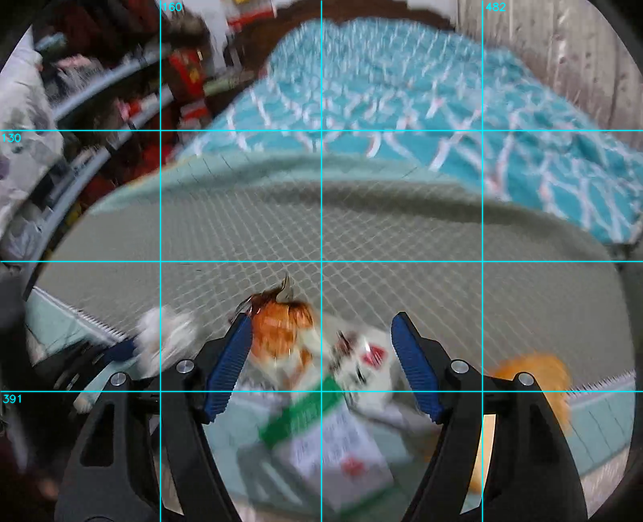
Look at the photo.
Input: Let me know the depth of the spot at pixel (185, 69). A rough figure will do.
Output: 1.16 metres
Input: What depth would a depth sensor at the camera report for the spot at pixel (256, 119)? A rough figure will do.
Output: 0.52 metres
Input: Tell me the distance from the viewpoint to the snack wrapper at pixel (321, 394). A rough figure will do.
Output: 0.15 metres
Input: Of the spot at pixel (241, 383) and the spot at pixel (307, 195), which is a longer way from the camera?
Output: the spot at pixel (307, 195)
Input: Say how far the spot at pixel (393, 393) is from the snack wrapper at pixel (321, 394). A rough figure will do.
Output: 0.05 metres
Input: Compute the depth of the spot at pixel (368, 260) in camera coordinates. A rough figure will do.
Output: 0.22 metres
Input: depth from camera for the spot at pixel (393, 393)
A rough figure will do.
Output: 0.14 metres
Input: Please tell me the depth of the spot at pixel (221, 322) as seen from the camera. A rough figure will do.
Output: 0.20 metres
